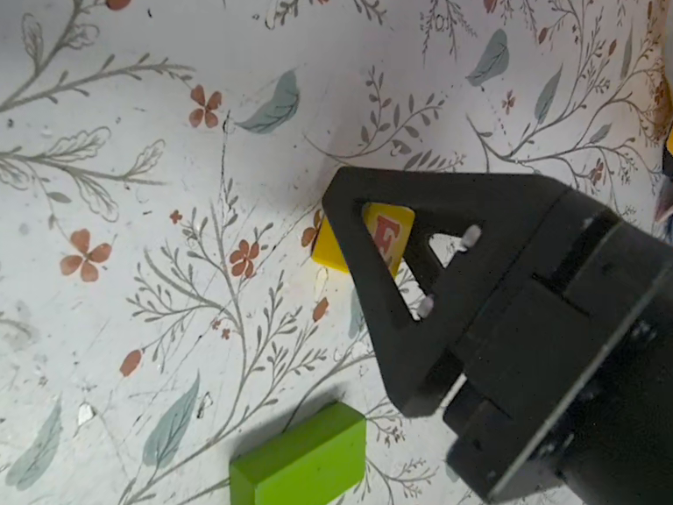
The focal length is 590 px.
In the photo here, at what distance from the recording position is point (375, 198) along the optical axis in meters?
0.194

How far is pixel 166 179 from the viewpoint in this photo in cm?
16.8

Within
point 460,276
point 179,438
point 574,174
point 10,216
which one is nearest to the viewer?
point 10,216

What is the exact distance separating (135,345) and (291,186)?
74 mm

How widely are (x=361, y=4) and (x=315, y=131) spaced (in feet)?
0.148

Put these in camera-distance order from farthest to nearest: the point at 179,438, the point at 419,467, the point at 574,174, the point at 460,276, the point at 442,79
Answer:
the point at 574,174, the point at 419,467, the point at 442,79, the point at 179,438, the point at 460,276

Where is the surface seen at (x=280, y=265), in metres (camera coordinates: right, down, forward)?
(-0.022, 0.004, 0.210)

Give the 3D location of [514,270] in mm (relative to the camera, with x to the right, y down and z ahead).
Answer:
(43, 4, 159)

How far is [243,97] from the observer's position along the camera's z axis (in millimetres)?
182

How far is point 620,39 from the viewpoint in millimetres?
374

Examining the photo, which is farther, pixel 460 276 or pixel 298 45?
pixel 298 45

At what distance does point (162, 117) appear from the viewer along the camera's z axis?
163 mm

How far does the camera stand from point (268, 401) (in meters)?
0.220

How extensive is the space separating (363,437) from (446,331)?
94 mm

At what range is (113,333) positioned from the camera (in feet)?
0.541

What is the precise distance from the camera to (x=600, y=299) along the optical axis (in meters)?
0.144

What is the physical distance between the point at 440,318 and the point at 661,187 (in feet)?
1.252

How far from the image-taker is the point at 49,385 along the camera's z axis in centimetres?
15.3

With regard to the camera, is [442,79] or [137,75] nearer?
[137,75]

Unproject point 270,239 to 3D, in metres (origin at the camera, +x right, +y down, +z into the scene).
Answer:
(-0.025, -0.004, 0.204)

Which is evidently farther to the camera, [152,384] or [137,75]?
[152,384]

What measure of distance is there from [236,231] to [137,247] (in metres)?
0.036

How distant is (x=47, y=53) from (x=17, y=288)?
0.056 m
